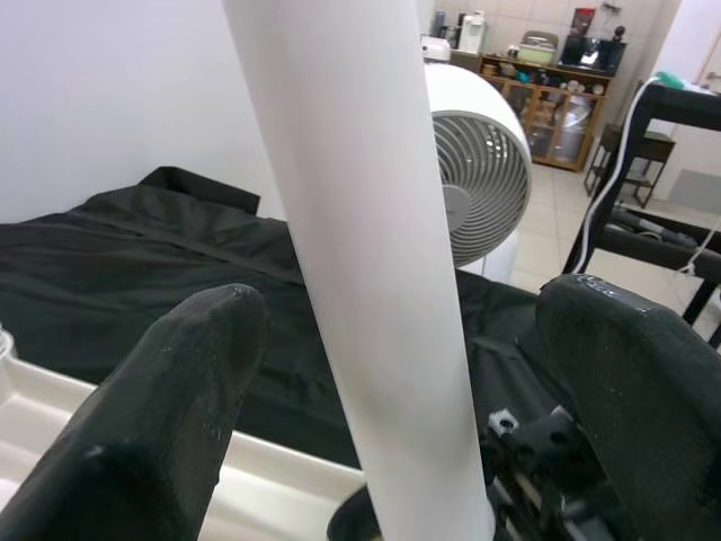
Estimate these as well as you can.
I'm trying to tell which is farther from the camera, point <428, 234> or point <637, 506>.
point <428, 234>
Find out if point <577, 348> is farther than 5 centimeters from the camera
Yes
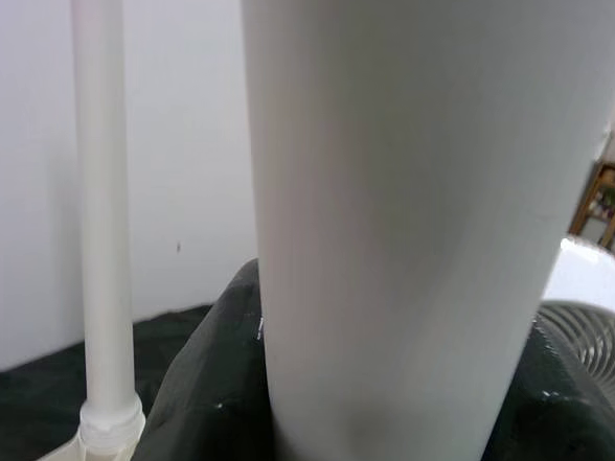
I'm trying to tell which is farther from the camera, point <241, 353> or point <81, 32>.
point <81, 32>
Find out if point <392, 229> is farther than 8.1 centimeters from the camera
No
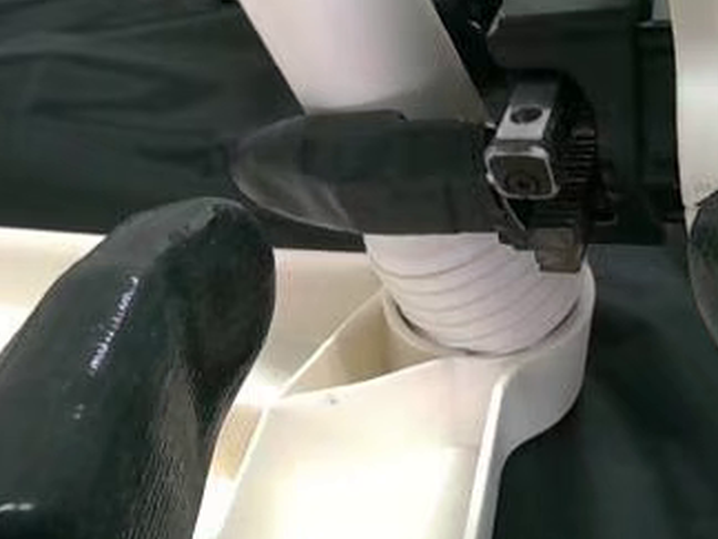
I'm trying to tell which is farther from the camera, point <439, 420> or point <466, 158>.
point <439, 420>
Find out if point <107, 278> is farther than 3 centimeters from the camera
Yes
